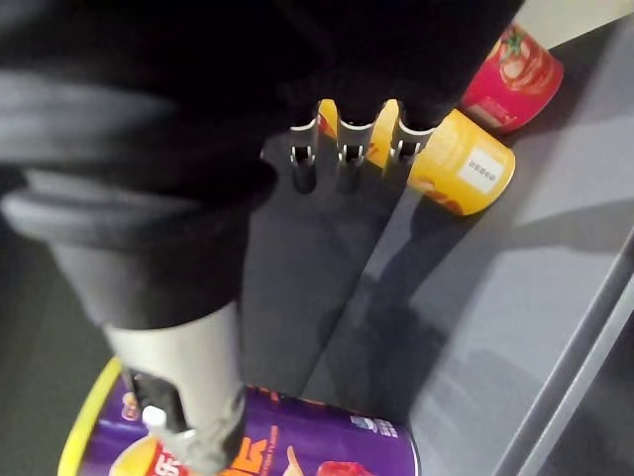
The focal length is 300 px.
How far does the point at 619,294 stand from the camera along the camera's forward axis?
0.138 metres

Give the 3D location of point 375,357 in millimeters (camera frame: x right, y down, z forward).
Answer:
(66, 106, 294)

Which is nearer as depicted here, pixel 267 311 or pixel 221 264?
pixel 221 264

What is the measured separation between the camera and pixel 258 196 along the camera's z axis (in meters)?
0.060

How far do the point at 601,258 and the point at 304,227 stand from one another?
26.2cm

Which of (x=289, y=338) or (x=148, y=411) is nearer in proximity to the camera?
(x=148, y=411)

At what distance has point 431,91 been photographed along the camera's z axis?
0.247 feet

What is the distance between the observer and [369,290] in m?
0.361

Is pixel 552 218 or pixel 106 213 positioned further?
pixel 552 218

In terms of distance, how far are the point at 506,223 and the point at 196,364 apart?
0.718ft

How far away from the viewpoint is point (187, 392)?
0.076 meters

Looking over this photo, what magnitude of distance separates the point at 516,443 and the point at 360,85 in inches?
7.11

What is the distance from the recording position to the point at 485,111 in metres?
0.225

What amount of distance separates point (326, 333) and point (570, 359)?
284 millimetres

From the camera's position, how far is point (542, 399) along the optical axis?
14.5 centimetres

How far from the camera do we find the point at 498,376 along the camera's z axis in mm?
169

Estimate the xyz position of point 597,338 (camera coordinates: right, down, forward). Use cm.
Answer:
(13.6, 4.2, 13.9)

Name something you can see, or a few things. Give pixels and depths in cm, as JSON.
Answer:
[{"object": "orange can", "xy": [456, 164], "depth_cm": 20.7}, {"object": "purple can", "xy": [297, 450], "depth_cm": 17.3}]
